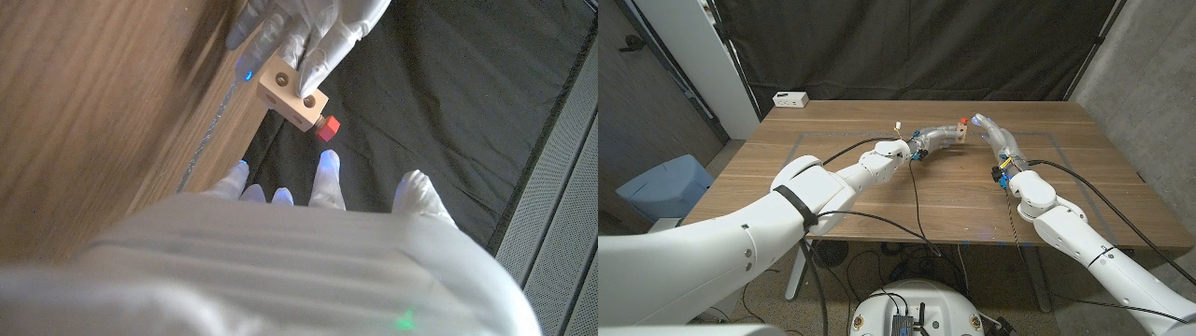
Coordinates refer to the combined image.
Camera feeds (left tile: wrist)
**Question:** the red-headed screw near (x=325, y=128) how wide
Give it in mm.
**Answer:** 22 millimeters

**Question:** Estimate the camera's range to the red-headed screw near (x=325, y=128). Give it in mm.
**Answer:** 192 millimeters

